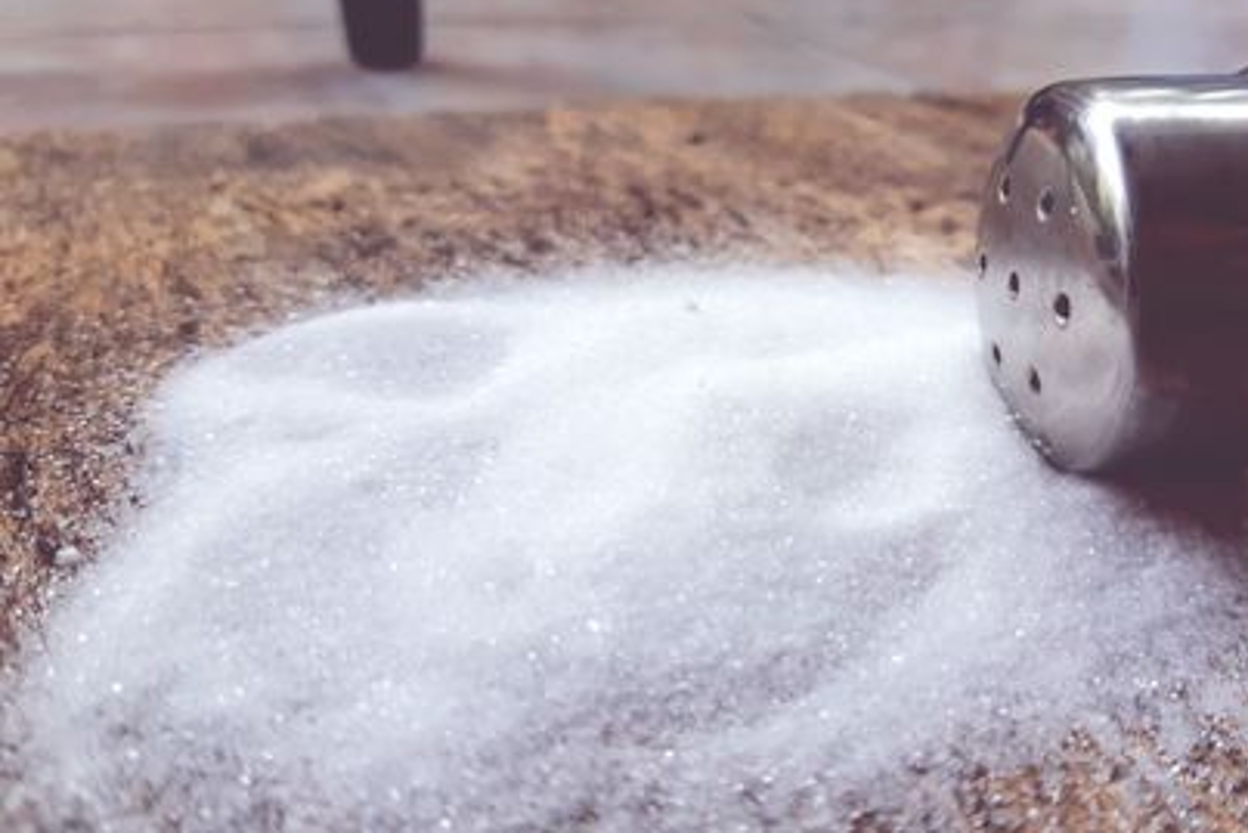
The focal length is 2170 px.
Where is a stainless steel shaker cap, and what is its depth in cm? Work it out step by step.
Location: (1172, 270)
Edges: (1141, 469), (1200, 78)
Apparent size = √((1200 - 1141)² + (469 - 78)²) = 395 px
Actual size ≈ 4.1 cm
Depth = focal length · actual size / apparent size = 2170 · 4.1 / 395 = 22.5 cm
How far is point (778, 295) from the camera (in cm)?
29.3
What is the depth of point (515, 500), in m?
0.240
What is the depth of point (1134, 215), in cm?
22.2
